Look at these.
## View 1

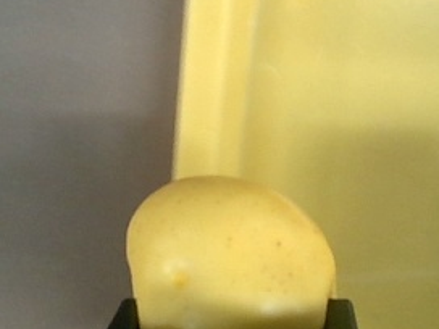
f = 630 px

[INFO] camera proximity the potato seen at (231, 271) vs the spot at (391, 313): potato seen at (231, 271)
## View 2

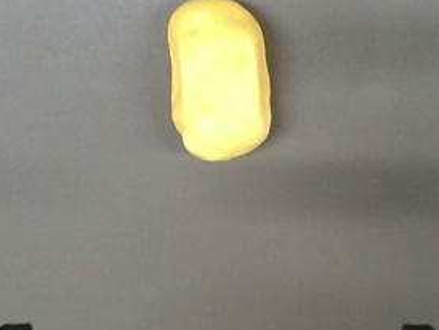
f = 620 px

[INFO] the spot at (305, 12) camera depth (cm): 35.8
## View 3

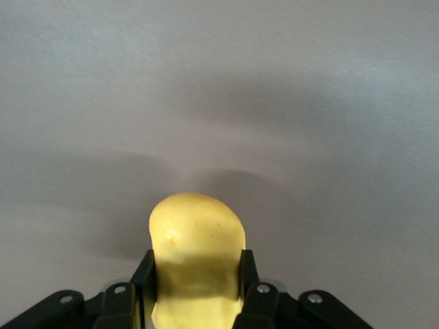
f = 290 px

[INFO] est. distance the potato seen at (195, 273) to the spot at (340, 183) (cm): 14.2
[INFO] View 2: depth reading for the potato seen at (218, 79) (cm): 31.4
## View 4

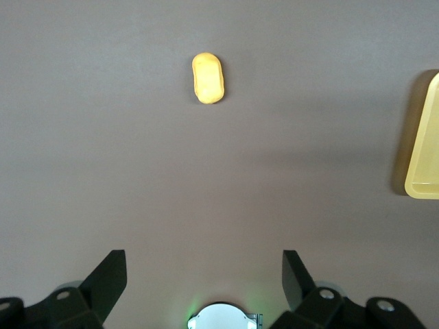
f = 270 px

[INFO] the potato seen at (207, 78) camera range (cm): 47.1
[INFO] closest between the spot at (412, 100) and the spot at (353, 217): spot at (412, 100)
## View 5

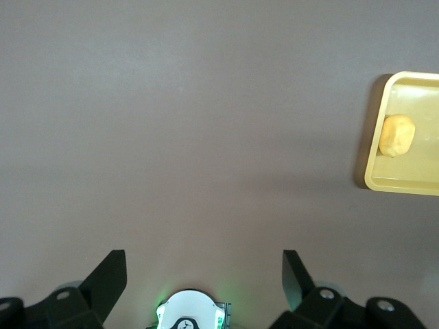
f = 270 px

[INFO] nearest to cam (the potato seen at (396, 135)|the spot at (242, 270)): potato seen at (396, 135)
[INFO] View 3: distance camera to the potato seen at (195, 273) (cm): 12.9
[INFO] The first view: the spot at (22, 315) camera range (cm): 27.7
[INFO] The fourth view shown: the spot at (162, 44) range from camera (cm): 51.2
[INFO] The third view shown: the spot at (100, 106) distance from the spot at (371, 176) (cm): 20.5
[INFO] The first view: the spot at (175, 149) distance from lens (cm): 23.2
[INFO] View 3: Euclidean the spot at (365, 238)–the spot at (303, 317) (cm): 15.8
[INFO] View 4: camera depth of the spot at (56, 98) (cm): 55.7
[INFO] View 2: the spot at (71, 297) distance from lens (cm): 41.6
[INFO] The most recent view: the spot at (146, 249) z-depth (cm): 68.7
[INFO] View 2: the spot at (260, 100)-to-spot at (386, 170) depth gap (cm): 5.1
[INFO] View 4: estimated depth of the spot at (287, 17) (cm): 48.7
